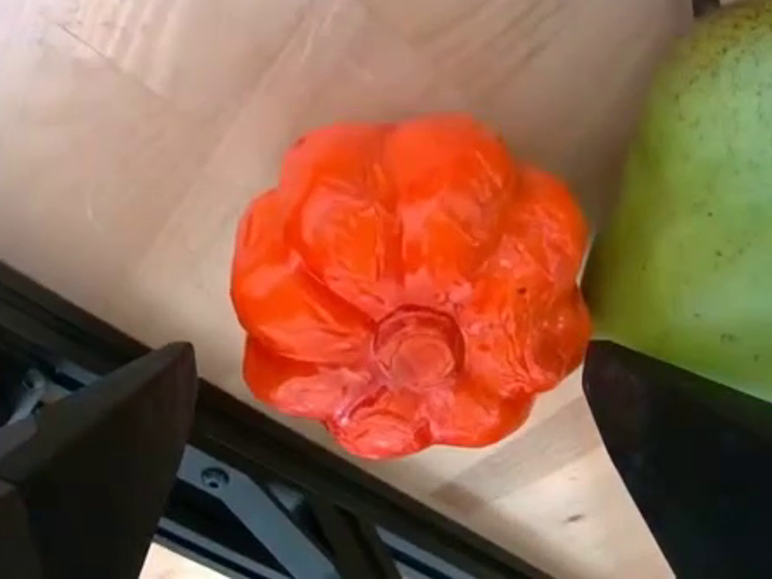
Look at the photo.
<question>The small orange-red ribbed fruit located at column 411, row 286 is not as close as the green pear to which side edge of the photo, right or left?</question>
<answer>right</answer>
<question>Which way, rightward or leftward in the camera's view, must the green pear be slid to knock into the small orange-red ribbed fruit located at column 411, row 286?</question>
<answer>leftward</answer>
